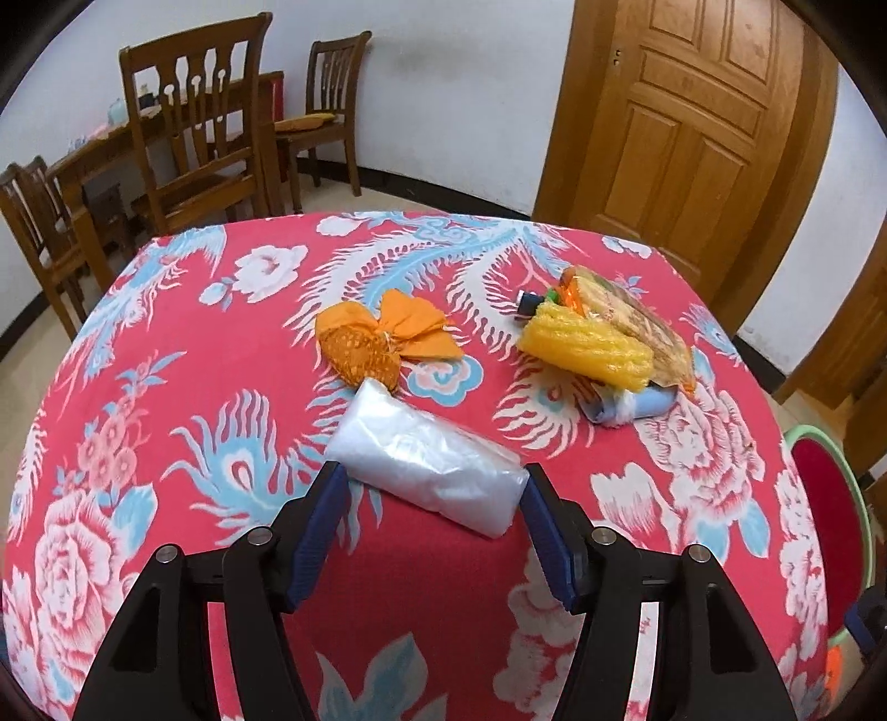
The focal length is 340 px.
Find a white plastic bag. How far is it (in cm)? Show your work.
Position in the image: (392, 446)
Opposite edges: (342, 417), (516, 508)
Size in pixels = sqrt((516 - 342)**2 + (508 - 417)**2) = 196 px
Actual size ~ 7.1 cm
Distance = focal length * actual size / size in pixels = 340 * 7.1 / 196 = 12.3 cm
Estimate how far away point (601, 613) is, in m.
0.050
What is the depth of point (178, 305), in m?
0.190
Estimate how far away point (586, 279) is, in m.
0.144
